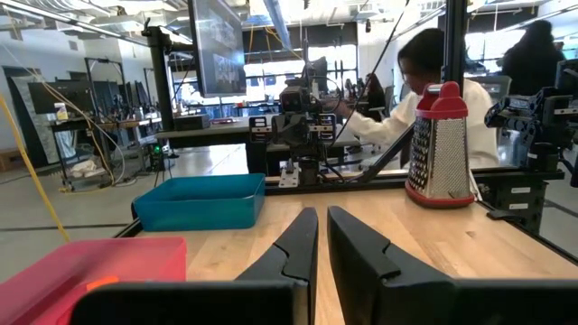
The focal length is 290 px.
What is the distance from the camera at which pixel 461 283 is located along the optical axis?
0.116 ft

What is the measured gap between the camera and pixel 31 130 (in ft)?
14.889

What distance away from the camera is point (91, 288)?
416mm

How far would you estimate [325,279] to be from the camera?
0.413 metres

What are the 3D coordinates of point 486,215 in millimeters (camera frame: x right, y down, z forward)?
(381, 97, 567)

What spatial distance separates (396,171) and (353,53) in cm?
458.0

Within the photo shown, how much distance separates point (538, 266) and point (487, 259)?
2.35 inches

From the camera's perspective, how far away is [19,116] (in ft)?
14.480

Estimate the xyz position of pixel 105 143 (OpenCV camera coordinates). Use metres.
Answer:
(-2.666, -0.309, 4.158)

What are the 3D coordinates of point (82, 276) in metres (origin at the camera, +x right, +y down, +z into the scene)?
(-0.315, 0.168, 0.437)

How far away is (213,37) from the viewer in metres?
1.103

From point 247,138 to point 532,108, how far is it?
853mm

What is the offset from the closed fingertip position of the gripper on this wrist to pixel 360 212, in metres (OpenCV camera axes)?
(0.139, 0.082, 0.518)

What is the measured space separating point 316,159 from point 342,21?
4.755 metres

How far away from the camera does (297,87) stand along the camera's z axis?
0.615 metres

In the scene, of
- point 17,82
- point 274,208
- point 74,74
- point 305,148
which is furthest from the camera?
point 74,74

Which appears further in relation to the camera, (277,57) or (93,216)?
(277,57)

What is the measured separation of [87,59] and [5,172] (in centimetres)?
234.5

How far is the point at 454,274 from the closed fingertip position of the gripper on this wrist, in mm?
382

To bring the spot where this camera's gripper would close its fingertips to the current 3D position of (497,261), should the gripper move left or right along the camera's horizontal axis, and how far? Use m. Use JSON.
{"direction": "right", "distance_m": 0.288}

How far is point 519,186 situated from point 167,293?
90.8 centimetres

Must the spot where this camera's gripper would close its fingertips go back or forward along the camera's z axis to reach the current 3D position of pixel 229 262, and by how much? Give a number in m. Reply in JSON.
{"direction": "forward", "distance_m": 0.364}

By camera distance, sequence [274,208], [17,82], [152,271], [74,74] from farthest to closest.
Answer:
[74,74]
[17,82]
[274,208]
[152,271]

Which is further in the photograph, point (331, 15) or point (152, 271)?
point (331, 15)

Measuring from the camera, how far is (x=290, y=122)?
1.879ft

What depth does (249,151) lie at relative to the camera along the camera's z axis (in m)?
1.119

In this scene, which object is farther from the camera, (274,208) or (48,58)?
(48,58)
